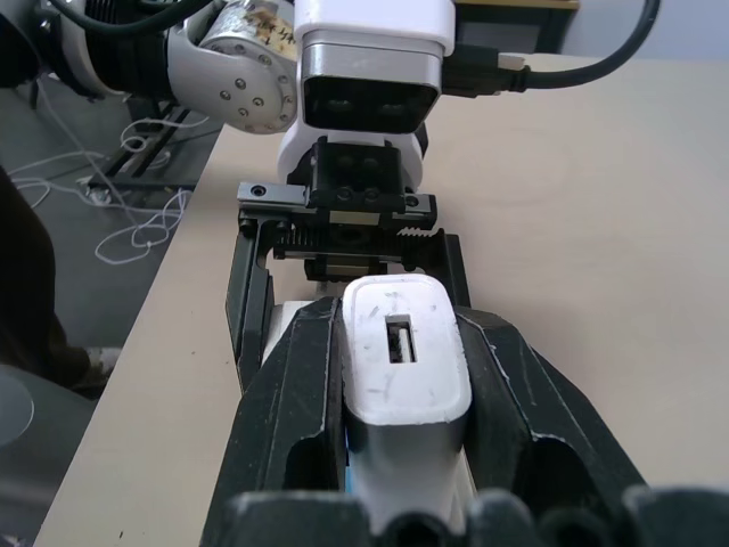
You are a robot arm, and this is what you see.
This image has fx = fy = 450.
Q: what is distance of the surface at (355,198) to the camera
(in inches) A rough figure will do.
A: 6 in
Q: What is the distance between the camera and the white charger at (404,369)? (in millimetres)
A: 80 mm
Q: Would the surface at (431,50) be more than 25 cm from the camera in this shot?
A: nope
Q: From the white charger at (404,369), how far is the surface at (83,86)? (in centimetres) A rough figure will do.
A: 24 cm
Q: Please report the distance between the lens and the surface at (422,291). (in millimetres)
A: 94 mm
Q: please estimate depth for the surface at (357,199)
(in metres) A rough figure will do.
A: 0.16 m
